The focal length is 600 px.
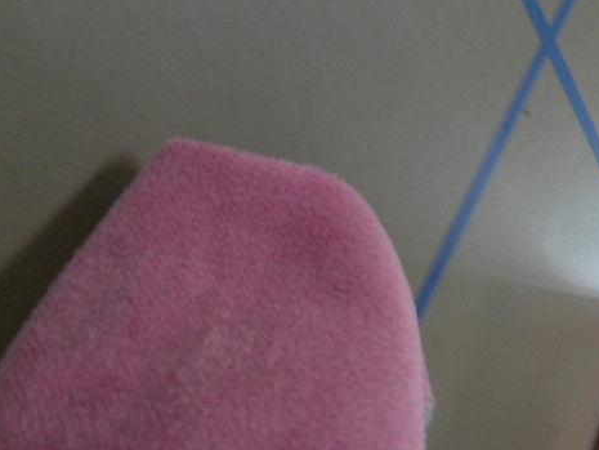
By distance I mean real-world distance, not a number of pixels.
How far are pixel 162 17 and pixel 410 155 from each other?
123 millimetres

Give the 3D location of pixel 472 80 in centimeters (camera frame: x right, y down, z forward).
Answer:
(7.9, -6.6, 27.1)

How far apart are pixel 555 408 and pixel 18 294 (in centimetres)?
36.6

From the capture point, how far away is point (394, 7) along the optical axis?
0.229 m

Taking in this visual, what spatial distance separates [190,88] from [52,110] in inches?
1.62

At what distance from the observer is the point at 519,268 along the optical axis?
1.099 feet

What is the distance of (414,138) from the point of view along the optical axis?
9.93 inches

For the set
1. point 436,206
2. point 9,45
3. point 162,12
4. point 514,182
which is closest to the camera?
point 9,45

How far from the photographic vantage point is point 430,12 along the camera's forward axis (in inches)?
9.57

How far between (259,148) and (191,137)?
0.088ft

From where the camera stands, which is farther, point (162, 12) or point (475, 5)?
point (475, 5)

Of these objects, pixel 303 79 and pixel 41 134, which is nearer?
pixel 41 134

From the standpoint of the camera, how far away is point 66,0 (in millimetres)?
152

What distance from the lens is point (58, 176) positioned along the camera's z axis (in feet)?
0.522

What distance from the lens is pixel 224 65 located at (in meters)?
0.185

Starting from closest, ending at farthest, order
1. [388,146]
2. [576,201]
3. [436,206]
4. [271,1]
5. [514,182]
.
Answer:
[271,1] < [388,146] < [436,206] < [514,182] < [576,201]

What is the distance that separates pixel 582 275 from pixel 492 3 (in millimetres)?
208

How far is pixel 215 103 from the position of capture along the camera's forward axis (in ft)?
0.610

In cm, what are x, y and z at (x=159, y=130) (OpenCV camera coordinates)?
(-4.1, -2.8, 17.5)

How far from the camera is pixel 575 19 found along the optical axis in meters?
0.321

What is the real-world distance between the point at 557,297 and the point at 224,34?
0.939 ft

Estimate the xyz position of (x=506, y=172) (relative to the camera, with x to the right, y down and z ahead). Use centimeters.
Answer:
(10.7, -2.7, 30.6)

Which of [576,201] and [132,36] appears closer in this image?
[132,36]
